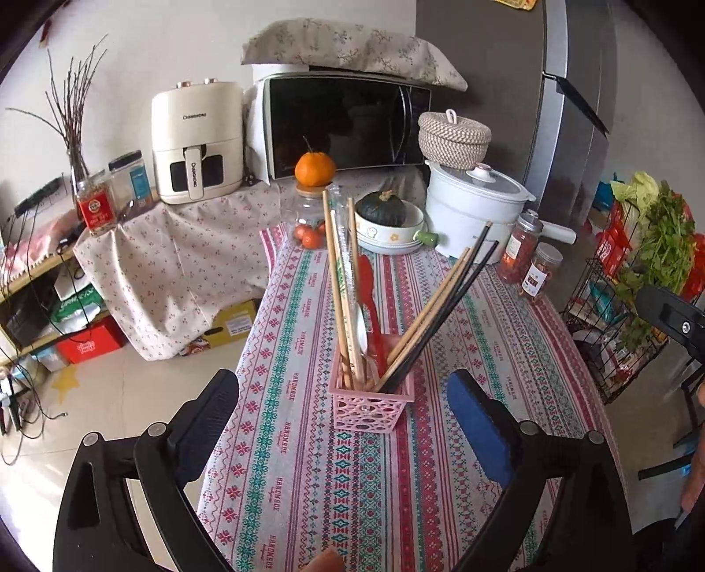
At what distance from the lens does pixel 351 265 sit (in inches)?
9.31

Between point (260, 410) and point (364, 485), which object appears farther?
point (260, 410)

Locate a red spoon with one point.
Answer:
(368, 293)

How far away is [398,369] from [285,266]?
0.350 m

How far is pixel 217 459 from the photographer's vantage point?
0.250 meters

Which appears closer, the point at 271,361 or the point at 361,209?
the point at 271,361

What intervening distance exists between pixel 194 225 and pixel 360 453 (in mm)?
608

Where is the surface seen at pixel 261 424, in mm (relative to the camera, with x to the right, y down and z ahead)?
(-102, 156, 294)

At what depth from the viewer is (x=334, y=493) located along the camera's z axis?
9.29 inches

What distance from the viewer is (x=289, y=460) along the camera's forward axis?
26.4 centimetres

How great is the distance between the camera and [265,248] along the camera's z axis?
0.728 meters

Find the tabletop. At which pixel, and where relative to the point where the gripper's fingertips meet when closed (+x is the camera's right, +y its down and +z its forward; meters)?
[309,462], offset (-0.040, 0.153, 0.132)

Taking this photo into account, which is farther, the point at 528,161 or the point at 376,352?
the point at 528,161

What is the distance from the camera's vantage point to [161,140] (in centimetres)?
43.7

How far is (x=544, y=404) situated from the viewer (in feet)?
0.993

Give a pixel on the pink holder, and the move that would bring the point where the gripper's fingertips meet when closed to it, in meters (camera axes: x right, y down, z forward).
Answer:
[372, 403], offset (0.027, 0.066, 0.113)

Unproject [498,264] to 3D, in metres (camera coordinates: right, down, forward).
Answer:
(0.363, -0.078, 0.563)

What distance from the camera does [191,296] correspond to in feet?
2.089

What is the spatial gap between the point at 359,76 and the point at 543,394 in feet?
2.460

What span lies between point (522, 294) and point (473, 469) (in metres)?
0.383
